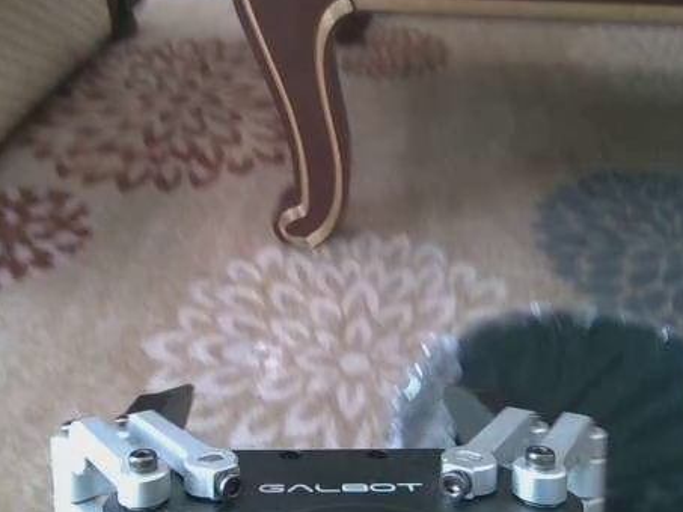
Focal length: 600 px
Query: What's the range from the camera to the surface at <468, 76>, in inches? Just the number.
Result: 47.4
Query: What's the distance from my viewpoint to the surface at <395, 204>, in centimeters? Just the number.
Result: 86.5
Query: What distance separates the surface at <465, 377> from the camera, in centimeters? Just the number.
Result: 31.8
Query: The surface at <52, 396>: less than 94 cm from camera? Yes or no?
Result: yes
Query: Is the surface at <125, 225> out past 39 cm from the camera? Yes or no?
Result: yes
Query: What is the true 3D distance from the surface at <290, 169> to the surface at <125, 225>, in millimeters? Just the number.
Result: 267
